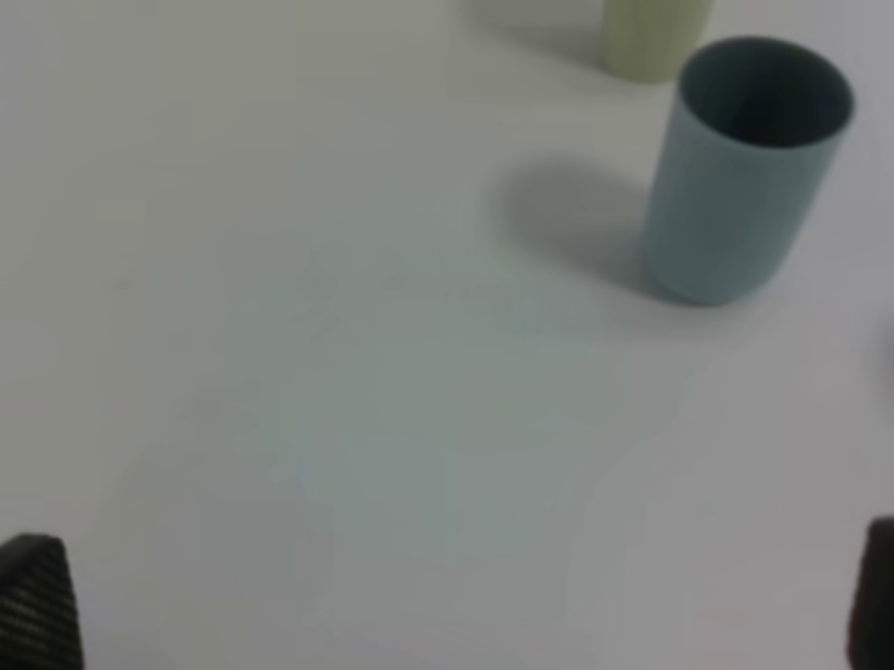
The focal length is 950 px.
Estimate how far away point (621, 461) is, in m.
0.40
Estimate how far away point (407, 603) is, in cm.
36.0
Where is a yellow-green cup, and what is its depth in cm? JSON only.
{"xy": [652, 35], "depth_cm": 51.9}
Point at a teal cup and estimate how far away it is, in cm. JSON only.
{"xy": [740, 169], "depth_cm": 38.3}
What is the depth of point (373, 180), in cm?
50.5
